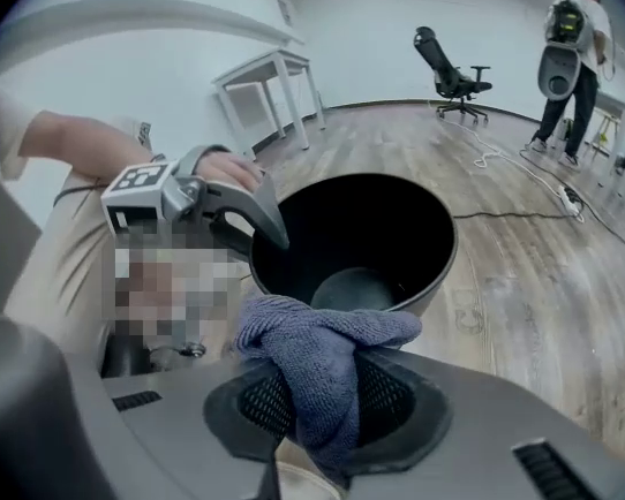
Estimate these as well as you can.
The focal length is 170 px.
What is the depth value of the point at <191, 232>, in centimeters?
roughly 19.1 cm
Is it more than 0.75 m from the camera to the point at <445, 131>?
yes
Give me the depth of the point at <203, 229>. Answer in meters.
roughly 0.192 m
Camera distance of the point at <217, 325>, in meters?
roughly 0.431 m
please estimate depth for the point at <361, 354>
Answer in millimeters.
roughly 83 mm
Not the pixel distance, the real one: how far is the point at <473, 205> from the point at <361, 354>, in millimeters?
roughly 699 mm
